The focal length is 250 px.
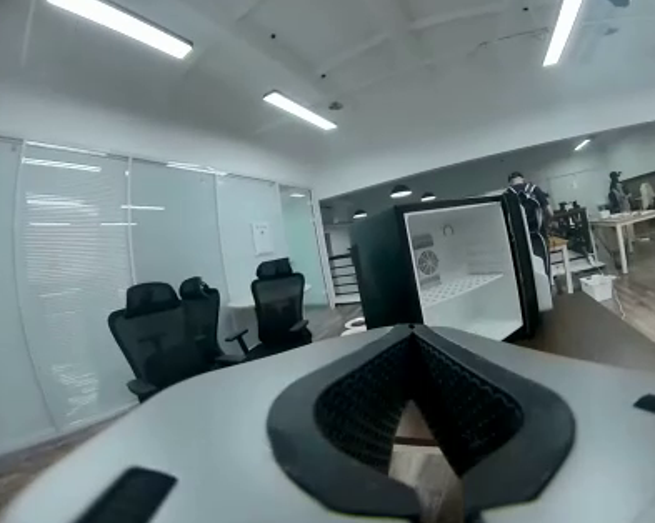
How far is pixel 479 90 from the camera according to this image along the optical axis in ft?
9.159

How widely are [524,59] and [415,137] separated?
2.232 meters

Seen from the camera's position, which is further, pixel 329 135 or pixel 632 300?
pixel 329 135

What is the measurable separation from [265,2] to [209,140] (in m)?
1.921

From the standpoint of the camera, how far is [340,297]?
16.886 feet

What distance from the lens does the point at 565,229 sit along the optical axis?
2.766 metres

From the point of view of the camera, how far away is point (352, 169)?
4341 mm

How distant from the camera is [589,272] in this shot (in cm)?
229.6

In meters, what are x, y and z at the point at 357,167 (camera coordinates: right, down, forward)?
(0.480, -1.658, 4.274)

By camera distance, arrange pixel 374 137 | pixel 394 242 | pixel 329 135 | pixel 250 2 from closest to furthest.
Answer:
pixel 394 242 < pixel 250 2 < pixel 374 137 < pixel 329 135

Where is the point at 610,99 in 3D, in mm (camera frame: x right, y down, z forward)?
(3960, -2213, 1604)

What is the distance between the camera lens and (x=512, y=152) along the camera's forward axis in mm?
2799

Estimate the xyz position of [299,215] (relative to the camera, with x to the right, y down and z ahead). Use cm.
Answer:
(-53.4, -82.4, 472.3)

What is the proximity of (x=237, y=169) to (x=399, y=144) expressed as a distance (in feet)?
8.419

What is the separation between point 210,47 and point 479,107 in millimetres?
3783

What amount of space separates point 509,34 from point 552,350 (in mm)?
3964

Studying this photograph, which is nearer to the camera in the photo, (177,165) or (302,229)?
(177,165)

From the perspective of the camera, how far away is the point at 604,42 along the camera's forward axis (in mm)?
1245

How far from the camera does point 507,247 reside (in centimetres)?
65.7

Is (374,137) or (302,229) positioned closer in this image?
(374,137)

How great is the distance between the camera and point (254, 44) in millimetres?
2341

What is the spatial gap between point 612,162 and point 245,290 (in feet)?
19.773

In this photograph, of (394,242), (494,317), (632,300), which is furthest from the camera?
(632,300)
